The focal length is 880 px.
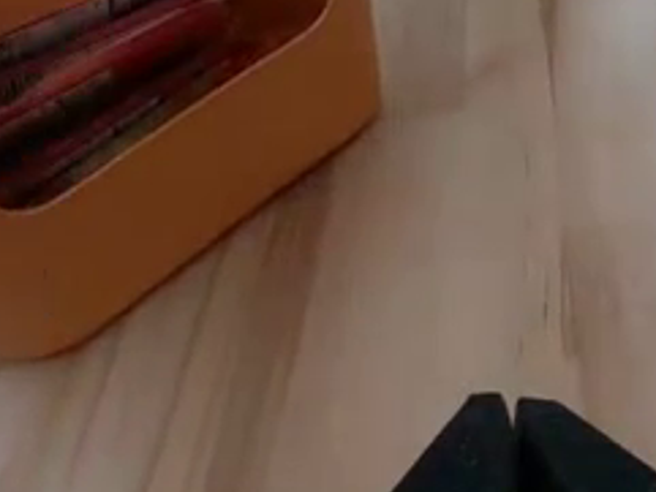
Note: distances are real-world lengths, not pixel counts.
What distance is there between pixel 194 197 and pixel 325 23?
99 millimetres

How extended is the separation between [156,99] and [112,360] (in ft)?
0.411

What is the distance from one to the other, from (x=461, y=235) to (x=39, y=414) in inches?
7.69

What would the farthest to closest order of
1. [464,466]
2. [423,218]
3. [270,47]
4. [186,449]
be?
[270,47], [423,218], [186,449], [464,466]

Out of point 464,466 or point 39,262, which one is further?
point 39,262

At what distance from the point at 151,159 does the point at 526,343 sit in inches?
6.72

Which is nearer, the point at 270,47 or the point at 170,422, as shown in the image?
the point at 170,422

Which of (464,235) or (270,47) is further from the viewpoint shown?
(270,47)

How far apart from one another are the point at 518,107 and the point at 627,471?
391 mm

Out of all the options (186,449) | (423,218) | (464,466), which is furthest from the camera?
(423,218)

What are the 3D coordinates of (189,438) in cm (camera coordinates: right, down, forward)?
(-5.3, 7.6, 35.1)

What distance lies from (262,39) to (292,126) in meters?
0.073

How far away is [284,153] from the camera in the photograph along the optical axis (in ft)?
1.415

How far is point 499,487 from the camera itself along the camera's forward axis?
0.075 meters

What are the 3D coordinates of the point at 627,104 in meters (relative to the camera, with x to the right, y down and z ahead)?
(0.149, -0.071, 0.427)

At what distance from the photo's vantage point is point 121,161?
1.207 ft

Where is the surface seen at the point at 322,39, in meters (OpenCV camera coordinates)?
(-0.001, -0.095, 0.414)

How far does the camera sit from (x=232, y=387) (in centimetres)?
36.3

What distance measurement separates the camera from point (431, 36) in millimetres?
531

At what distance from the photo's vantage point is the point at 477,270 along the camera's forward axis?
1.220ft

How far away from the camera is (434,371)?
338mm

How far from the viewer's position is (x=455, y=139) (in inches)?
17.53

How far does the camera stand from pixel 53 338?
15.63 inches
